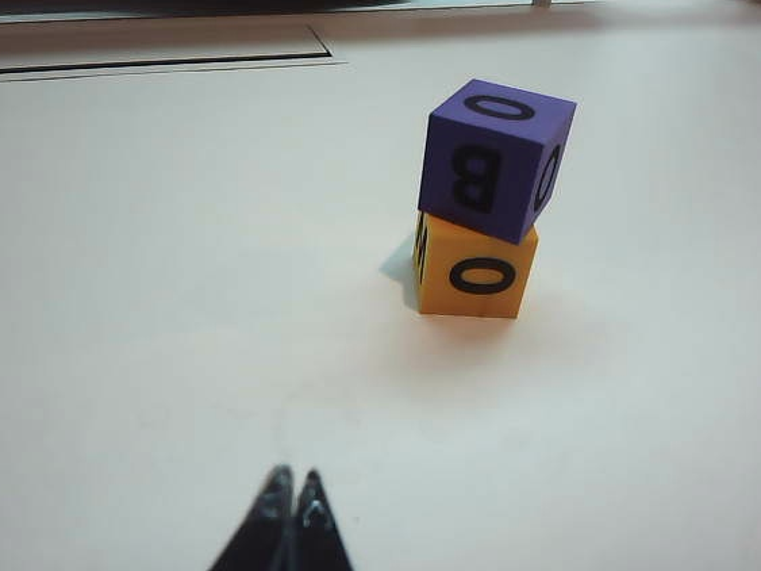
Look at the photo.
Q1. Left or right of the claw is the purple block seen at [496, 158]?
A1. Right

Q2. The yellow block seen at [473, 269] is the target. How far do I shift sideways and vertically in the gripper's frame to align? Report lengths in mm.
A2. Right: 63 mm / down: 72 mm

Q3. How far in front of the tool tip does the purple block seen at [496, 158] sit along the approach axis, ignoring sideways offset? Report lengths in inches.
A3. 7.2 in

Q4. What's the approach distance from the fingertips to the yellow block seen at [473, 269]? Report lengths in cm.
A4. 18.7 cm

